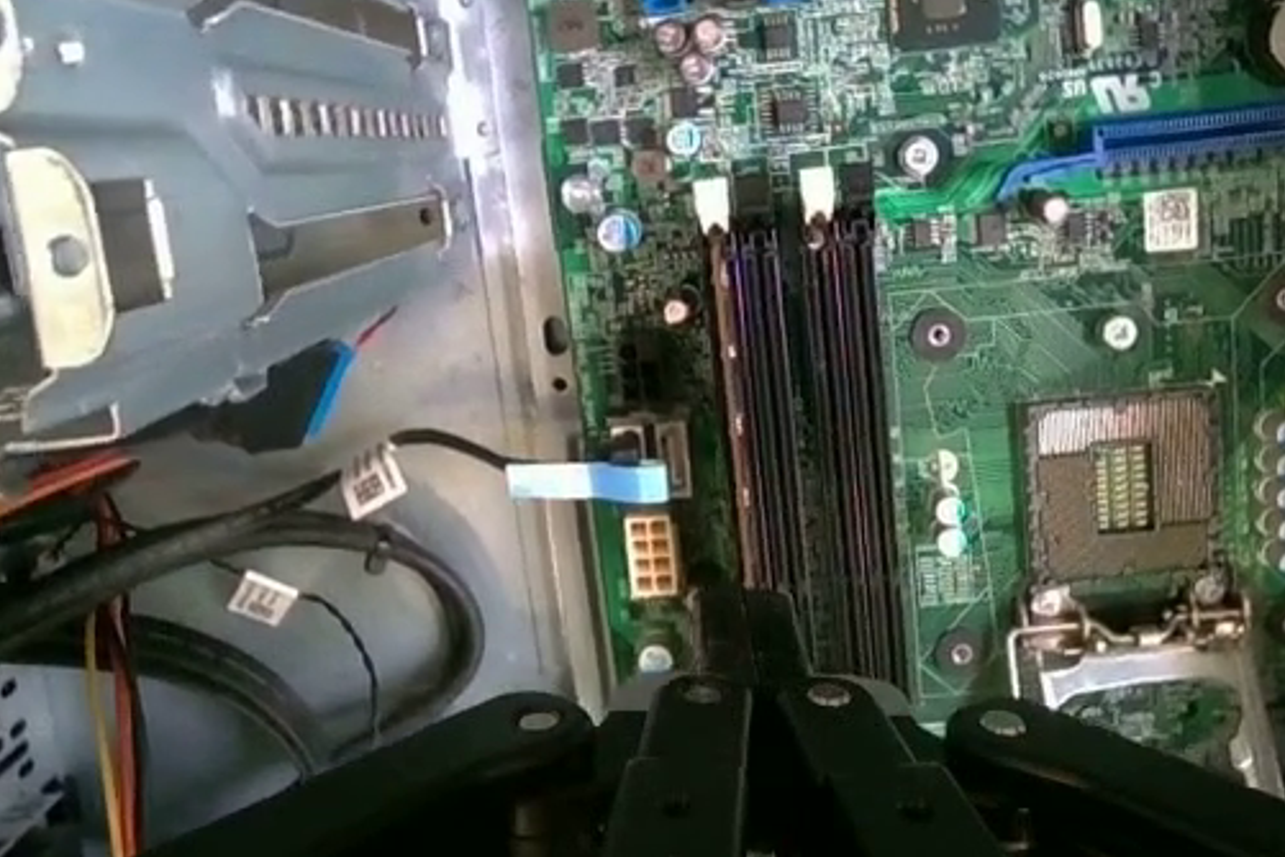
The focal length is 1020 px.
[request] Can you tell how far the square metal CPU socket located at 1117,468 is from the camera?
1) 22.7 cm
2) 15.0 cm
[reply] 1) 22.7 cm
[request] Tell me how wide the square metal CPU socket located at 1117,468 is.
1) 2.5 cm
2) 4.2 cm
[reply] 2) 4.2 cm
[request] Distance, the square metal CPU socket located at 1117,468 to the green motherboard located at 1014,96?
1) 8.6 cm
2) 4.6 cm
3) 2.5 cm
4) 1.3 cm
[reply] 1) 8.6 cm
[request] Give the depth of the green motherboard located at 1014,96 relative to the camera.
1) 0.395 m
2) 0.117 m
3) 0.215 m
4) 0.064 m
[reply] 3) 0.215 m
